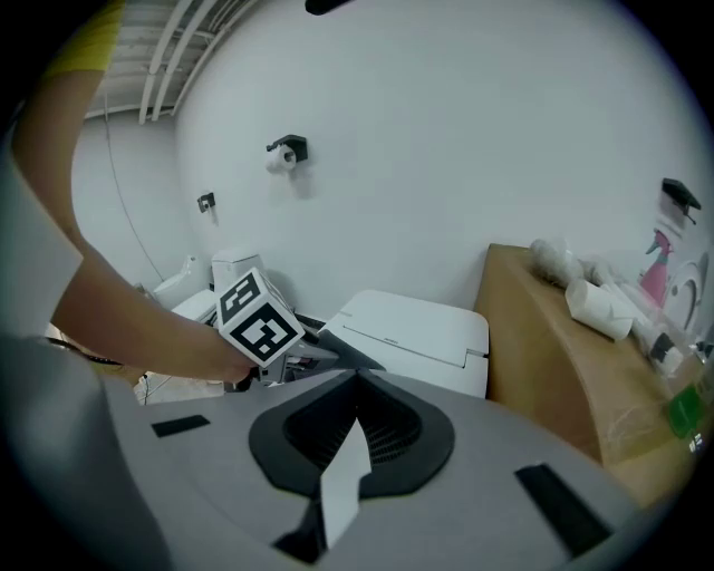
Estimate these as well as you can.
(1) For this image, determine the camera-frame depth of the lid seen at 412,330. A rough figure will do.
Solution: 15 in
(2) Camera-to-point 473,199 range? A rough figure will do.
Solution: 17 in
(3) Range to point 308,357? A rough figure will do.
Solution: 9 in
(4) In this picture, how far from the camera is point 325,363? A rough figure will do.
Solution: 10 in
